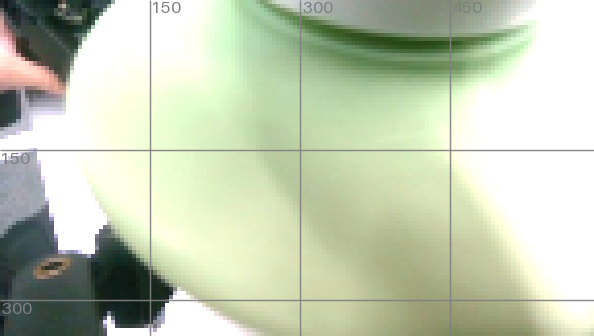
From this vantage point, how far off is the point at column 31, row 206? Approximately 104.3 cm.
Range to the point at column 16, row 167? Approximately 112.1 cm.
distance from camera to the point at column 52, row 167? Approximately 25.2 cm.
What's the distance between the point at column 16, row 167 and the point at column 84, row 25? Approximately 124.6 cm.
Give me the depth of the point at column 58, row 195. Approximately 23.8 cm.
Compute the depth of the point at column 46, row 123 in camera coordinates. Approximately 27.8 cm.
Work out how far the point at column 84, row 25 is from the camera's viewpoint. Approximately 23.8 cm.
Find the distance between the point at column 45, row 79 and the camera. Approximately 24.6 cm.
